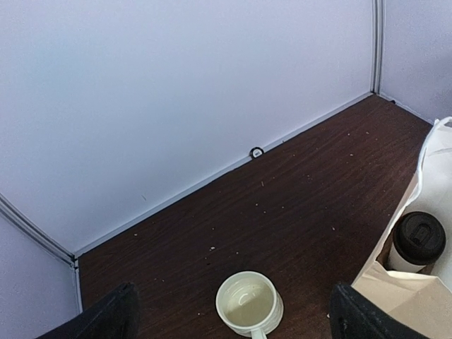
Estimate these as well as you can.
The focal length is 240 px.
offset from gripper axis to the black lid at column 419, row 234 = 26.4 cm to the right, then 9.5 cm down
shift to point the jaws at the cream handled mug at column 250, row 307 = 2.8 cm to the right, then 26.2 cm down
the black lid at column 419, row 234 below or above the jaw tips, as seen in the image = above
